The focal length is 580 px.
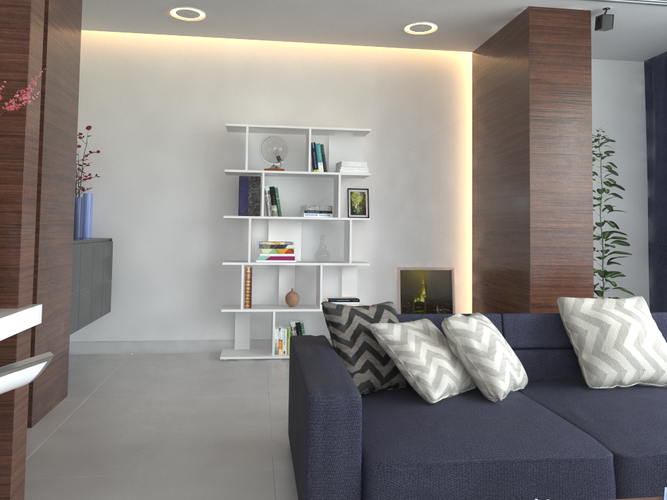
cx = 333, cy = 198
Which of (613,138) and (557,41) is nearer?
(557,41)

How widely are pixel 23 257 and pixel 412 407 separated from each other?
58.2 inches

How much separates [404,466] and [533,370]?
4.05 ft

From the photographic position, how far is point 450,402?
7.55 ft

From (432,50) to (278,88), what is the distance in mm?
1399

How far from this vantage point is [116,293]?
4.59 meters

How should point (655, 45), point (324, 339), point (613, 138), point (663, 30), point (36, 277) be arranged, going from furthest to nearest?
1. point (613, 138)
2. point (655, 45)
3. point (663, 30)
4. point (36, 277)
5. point (324, 339)

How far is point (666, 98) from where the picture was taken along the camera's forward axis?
16.1ft

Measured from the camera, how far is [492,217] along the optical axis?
4459 millimetres

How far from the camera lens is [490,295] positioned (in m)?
4.47

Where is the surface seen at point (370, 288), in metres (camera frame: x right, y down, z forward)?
(0.32, 0.76, 4.86)

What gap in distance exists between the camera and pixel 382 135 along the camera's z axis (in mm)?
4944

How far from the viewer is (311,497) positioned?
1773 mm

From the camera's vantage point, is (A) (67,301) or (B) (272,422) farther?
(A) (67,301)

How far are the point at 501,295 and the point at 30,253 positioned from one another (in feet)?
11.0

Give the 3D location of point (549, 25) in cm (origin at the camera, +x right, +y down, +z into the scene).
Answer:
(148, -119, 395)

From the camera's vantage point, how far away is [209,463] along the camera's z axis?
97.2 inches

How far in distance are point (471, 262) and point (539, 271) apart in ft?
3.83

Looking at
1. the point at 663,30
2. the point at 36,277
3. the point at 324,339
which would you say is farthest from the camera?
the point at 663,30

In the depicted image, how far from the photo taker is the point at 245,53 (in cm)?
482

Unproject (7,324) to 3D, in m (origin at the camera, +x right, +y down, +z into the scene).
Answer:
(-0.89, 0.35, 1.58)

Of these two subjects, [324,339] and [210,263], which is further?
[210,263]

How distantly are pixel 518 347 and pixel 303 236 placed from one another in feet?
7.79
